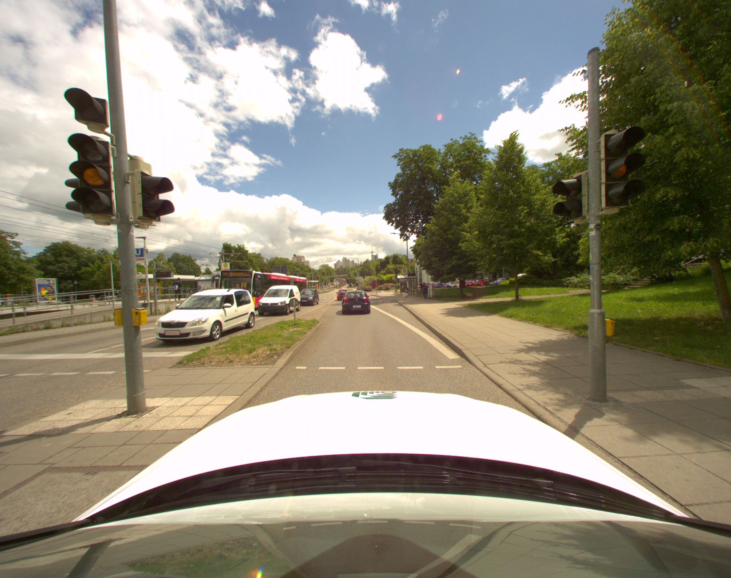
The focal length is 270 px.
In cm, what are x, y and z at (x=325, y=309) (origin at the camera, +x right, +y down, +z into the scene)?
(-333, 164, 2034)

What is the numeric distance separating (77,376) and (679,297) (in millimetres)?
16654

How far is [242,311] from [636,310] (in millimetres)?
12910

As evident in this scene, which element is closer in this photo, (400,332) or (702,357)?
(702,357)

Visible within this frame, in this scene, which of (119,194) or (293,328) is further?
(293,328)

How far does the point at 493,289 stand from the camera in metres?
27.5

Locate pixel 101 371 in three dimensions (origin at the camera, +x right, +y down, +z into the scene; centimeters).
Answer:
(-534, 165, 543)

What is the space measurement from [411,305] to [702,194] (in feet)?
49.6

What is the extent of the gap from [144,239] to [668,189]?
74.2ft

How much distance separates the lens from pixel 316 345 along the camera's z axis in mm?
7330

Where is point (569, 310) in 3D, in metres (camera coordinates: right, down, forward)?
(7.04, 0.81, 9.70)

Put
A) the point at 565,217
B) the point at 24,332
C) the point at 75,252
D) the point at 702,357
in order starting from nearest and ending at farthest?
the point at 565,217
the point at 702,357
the point at 24,332
the point at 75,252

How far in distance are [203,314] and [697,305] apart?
14371mm

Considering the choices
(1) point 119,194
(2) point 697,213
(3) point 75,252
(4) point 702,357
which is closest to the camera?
(1) point 119,194

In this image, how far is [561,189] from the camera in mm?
3606

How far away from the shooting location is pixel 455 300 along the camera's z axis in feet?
68.9

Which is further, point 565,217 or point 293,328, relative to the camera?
point 293,328

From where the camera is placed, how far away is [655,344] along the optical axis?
209 inches

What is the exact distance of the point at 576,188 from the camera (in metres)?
3.43

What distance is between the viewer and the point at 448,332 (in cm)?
828

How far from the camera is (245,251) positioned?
71965 mm

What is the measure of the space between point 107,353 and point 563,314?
13.5 m

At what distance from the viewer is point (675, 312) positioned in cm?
724
